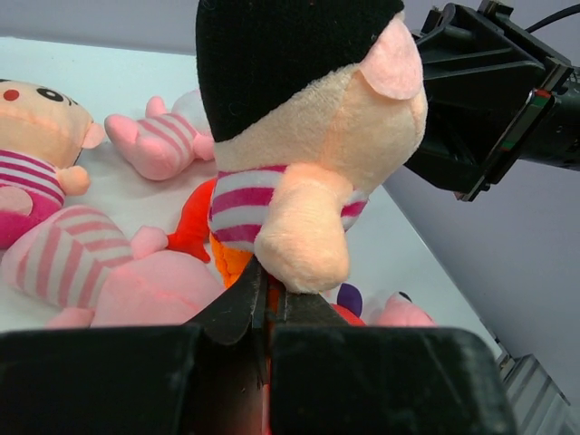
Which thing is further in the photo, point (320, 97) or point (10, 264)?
point (10, 264)

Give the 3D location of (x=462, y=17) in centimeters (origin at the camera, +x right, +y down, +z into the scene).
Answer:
(9.6, -11.6, 19.8)

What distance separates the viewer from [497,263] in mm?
616

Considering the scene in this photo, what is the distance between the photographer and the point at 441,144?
18.4 centimetres

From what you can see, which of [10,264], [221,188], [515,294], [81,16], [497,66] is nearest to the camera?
[221,188]

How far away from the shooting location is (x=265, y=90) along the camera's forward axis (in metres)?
0.107

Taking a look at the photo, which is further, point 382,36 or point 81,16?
point 81,16

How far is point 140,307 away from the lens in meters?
0.286

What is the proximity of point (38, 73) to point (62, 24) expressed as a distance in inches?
3.96

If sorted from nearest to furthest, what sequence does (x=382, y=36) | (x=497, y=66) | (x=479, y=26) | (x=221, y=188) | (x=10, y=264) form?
(x=382, y=36) → (x=221, y=188) → (x=497, y=66) → (x=479, y=26) → (x=10, y=264)

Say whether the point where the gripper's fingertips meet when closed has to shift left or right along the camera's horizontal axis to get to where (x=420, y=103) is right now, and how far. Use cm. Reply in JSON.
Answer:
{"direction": "right", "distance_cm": 4.5}

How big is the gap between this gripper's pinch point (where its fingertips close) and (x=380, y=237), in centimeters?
47.2

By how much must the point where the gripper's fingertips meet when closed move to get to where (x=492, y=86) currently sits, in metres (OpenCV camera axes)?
(0.093, -0.075, 0.003)

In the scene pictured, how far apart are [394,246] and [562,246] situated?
252 mm

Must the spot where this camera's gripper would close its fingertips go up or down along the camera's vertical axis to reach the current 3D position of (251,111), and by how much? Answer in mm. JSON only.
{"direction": "up", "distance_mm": 51}

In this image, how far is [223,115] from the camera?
11.7 cm

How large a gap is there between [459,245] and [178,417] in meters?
0.699

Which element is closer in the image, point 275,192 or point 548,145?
point 275,192

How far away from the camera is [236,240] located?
126 millimetres

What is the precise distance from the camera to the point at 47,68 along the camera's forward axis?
464mm

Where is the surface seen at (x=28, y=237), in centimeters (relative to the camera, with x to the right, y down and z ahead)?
(-21.4, 1.2, 28.4)

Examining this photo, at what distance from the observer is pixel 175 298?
299 mm

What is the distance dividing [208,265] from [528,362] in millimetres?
559

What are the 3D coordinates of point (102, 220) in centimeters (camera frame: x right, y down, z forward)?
(-17.1, -0.2, 31.7)

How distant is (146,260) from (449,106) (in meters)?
0.270

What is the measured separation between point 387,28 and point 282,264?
0.073 metres

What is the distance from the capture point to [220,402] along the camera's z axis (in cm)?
5.6
